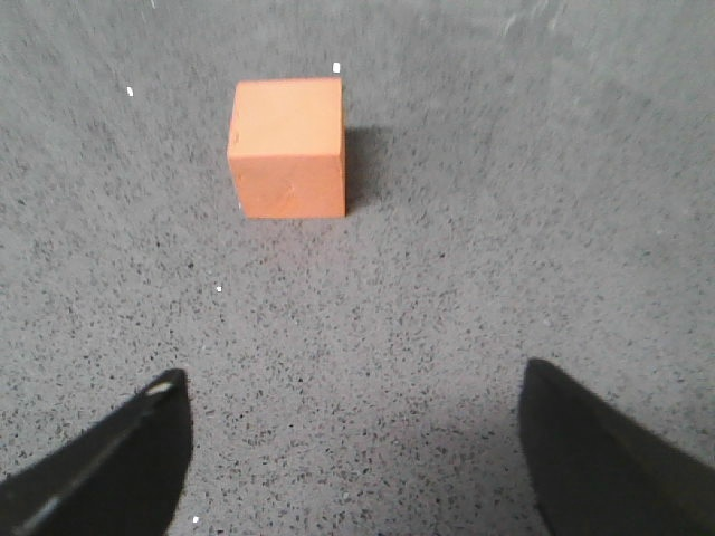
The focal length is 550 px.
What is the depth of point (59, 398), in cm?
28.7
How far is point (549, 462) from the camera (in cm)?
10.1
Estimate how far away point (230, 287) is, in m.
0.318
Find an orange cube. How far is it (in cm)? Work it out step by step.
Position in the image: (286, 134)
Edges: (286, 79), (286, 217)
Apparent span = 217 - 79 = 138 px
True span ≈ 8.0 cm
Distance = focal length * true span / apparent span = 550 * 8.0 / 138 = 31.9 cm
